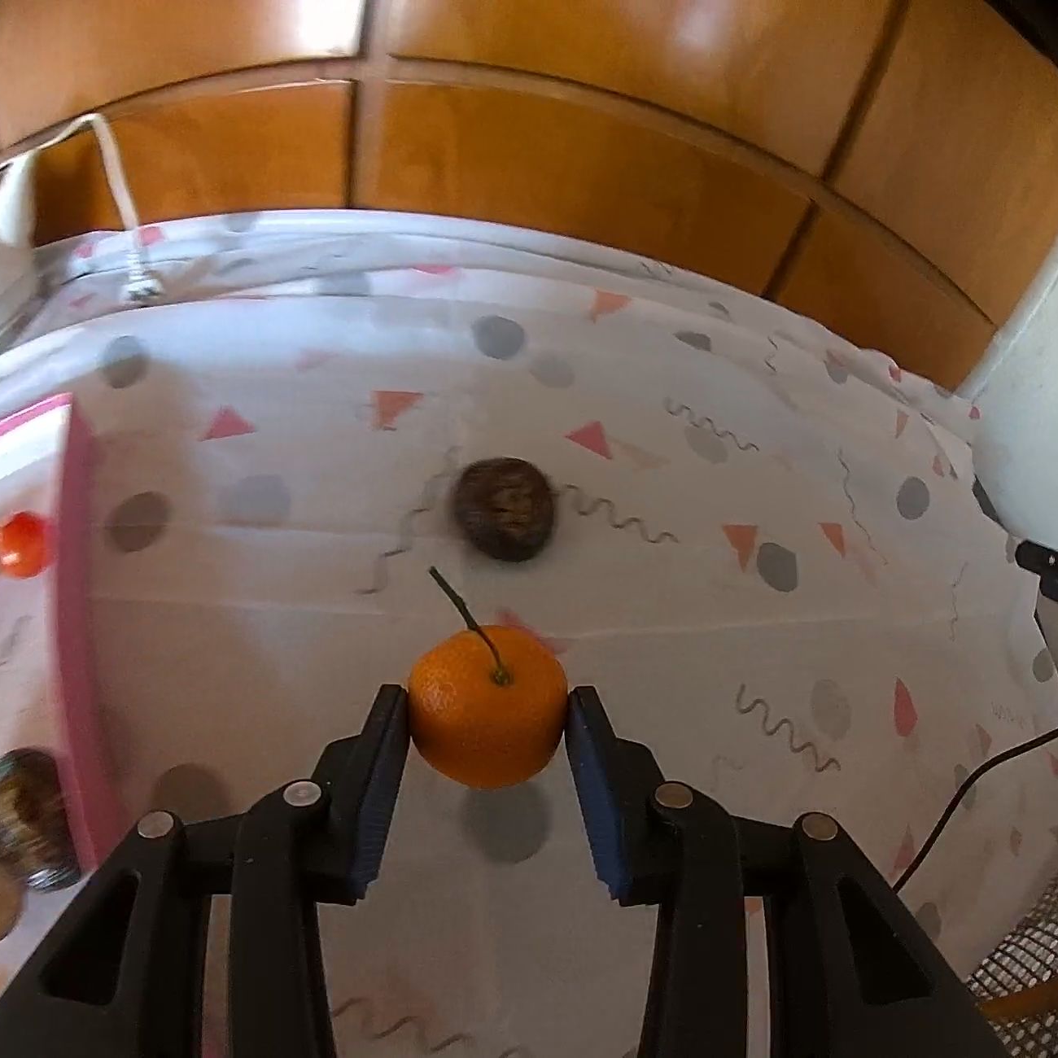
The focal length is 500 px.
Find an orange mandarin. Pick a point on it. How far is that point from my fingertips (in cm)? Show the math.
Where the fingertips would meet: at (484, 697), depth ≈ 13.1 cm
Orange mandarin: at (487, 717), depth ≈ 10.4 cm
Forward = object depth − fingertip depth = 10.4 − 13.1 = -2.7 cm
Right of the fingertips ≈ 0.1 cm
Down from the fingertips ≈ -0.3 cm
Straight-line distance = √(forward² + right² + down²) = √((-2.7)² + 0.1² + (-0.3)²) = 2.7 cm
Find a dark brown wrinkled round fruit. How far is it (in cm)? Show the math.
Location: (508, 522)
Edges: (449, 510), (557, 510)
Apparent size = 557 − 449 = 108 px
Real size ≈ 4.3 cm
Depth = focal length × real size / apparent size = 500 × 4.3 / 108 = 19.9 cm
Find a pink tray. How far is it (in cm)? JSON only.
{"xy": [75, 619], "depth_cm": 13.5}
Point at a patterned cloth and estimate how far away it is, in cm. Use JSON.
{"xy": [693, 570], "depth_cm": 21.9}
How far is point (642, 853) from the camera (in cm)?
6.3
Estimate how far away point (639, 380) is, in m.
0.287
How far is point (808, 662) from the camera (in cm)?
20.3
